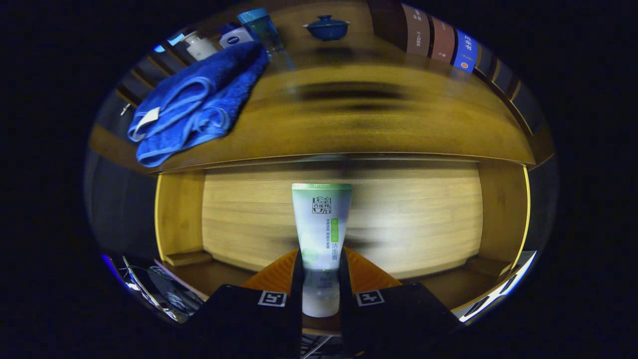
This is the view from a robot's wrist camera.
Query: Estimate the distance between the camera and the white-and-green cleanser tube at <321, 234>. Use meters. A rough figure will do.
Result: 0.11 m
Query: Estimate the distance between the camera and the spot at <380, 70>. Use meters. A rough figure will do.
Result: 0.13 m
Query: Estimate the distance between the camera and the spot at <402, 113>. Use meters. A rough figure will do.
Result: 0.11 m
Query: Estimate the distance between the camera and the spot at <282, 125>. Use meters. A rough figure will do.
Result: 0.13 m
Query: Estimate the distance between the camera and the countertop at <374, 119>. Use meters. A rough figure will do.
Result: 0.12 m
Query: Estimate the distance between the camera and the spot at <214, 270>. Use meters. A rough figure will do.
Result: 0.19 m
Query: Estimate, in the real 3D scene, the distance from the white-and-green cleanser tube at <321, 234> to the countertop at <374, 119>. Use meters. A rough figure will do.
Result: 0.11 m
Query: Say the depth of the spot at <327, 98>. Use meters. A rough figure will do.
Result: 0.13 m
